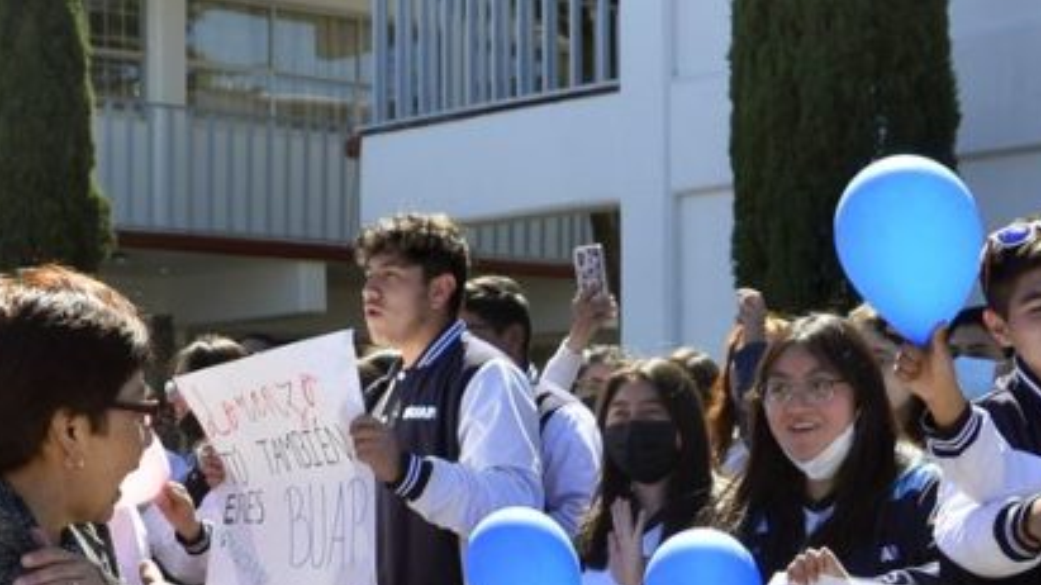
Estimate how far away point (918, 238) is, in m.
3.82
